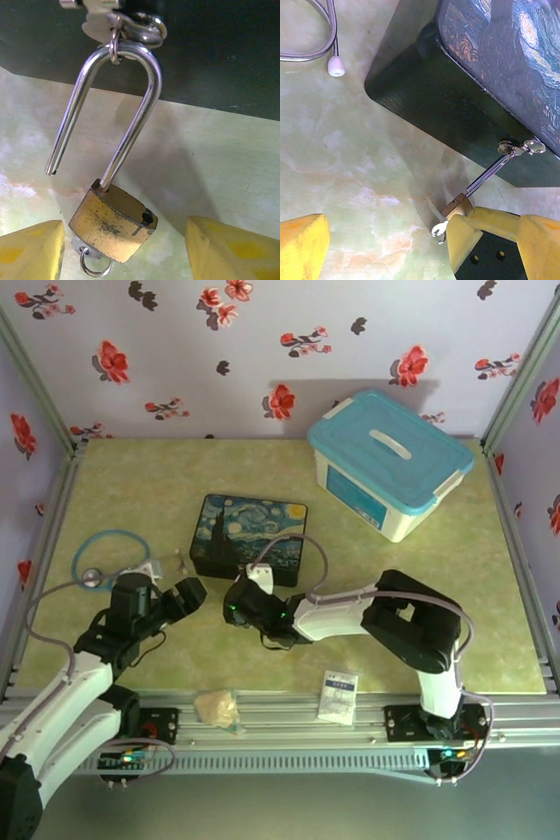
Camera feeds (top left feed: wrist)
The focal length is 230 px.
Prompt: Do I correct left or right to get aligned with the key at pixel <83, 250>?
Response: Left.

Prompt: How much must you move, and which ways, to put your fingers on the brass padlock at pixel <112, 224>?
Response: 0.5 centimeters left, 0.9 centimeters up, 0.6 centimeters back.

Prompt: What distance along the pointing axis separates the jaws from the key at pixel <83, 250>?
Response: Around 0.8 centimeters.

